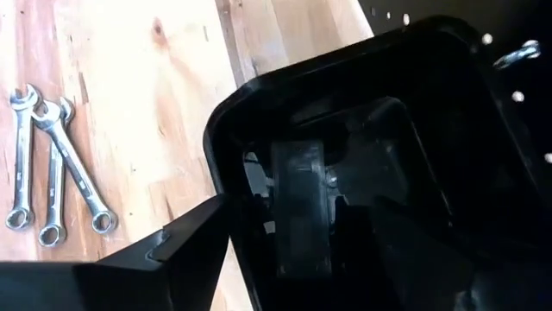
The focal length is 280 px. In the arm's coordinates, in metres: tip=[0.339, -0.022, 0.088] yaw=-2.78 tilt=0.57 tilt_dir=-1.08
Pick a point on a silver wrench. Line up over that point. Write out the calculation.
Silver wrench: pixel (47, 121)
Spot straight below the gripper: (303, 205)
Error right in the picture ~ -0.194 m
Error up in the picture ~ 0.065 m
Picture right, in the arm's axes = (cos(yaw), sin(yaw)) = (cos(-2.78), sin(-2.78)) = (-0.935, -0.354)
Picture up, in the arm's axes = (-sin(yaw), cos(yaw)) = (0.354, -0.935)
Move = error right * picture right + error up * picture up = -0.194 * (-0.935, -0.354) + 0.065 * (0.354, -0.935) = (0.204, 0.008) m
Goal = tip + move = (0.339, -0.022) + (0.204, 0.008) = (0.543, -0.014) m
Distance to move = sqrt(0.204**2 + 0.008**2) = 0.204 m
Already lined up (within 0.02 m)? 0.204 >= 0.02, so no
